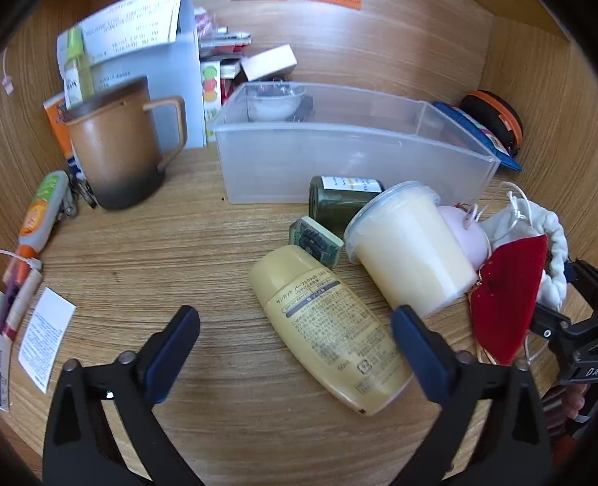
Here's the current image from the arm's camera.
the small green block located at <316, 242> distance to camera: 142 millimeters
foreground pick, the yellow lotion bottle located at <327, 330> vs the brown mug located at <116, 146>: the yellow lotion bottle
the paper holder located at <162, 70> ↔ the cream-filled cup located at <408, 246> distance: 299 millimeters
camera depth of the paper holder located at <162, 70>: 181 millimeters
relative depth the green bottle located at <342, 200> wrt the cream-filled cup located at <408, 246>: 40 millimeters
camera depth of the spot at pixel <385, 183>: 180 millimeters
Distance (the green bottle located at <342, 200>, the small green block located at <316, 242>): 34 millimeters
